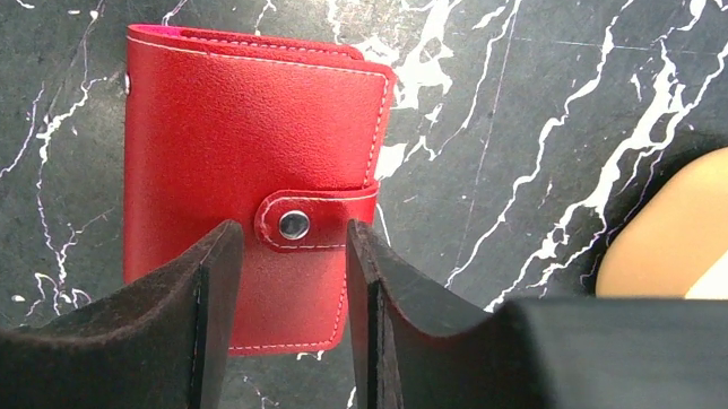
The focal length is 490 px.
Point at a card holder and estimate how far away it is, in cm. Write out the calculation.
Pixel: (257, 111)
Endpoints: (126, 181), (373, 209)
Apparent size = sqrt((373 - 126)**2 + (209 - 181)**2) = 249 px
Actual size ~ 7.3 cm
Distance = focal length * actual size / apparent size = 490 * 7.3 / 249 = 14.4 cm
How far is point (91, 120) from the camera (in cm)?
15.2
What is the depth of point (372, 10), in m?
0.157
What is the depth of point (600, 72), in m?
0.180
